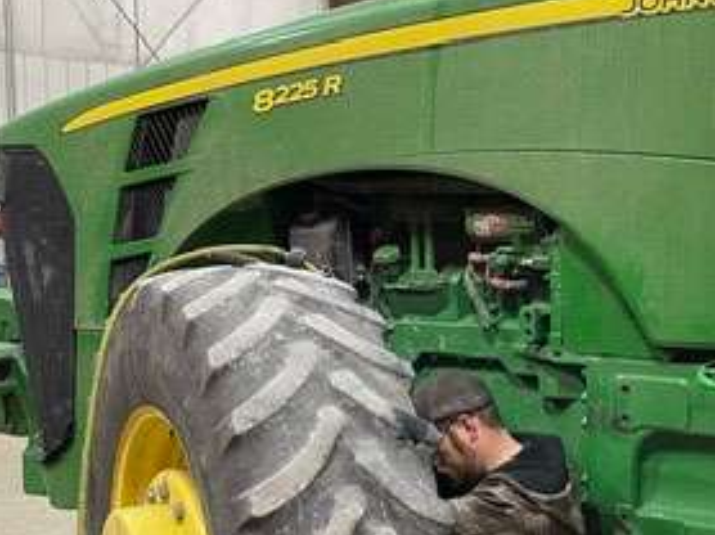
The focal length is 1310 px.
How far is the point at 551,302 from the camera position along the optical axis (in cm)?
277

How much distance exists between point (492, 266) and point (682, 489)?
66cm

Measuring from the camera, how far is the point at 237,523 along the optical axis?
2213 millimetres

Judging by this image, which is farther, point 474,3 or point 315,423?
point 474,3

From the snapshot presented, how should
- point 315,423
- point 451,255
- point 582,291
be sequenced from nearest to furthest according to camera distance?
point 315,423, point 582,291, point 451,255

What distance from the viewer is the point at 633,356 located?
2.63 m

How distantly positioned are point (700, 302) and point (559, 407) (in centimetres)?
46

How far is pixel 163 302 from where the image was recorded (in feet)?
8.50

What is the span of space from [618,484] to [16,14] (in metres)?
9.13

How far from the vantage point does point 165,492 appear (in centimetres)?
267

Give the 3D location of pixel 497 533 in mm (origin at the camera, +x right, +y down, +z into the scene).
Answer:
(272, 518, 2509)

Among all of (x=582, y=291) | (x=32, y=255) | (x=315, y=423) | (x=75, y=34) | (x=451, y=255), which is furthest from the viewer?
(x=75, y=34)

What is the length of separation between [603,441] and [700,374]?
0.28 meters

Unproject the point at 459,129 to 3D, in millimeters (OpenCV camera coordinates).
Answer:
(220, -295, 2836)

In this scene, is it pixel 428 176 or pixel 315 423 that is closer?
pixel 315 423

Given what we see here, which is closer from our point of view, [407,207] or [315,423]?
[315,423]

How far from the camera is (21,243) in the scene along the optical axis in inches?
168

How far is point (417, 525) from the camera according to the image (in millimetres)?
2235

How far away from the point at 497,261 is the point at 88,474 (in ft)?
3.44

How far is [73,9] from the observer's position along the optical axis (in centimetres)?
1130

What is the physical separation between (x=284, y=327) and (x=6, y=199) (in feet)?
7.32

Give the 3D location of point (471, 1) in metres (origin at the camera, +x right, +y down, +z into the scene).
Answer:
(0.25, -0.57, 2.83)

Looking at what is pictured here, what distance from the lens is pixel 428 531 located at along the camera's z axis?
7.36 ft
